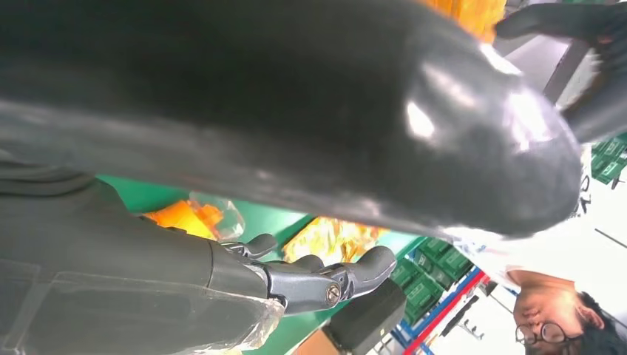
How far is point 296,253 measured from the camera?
18.96 inches

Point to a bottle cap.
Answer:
[215, 214]

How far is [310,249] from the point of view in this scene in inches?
19.82
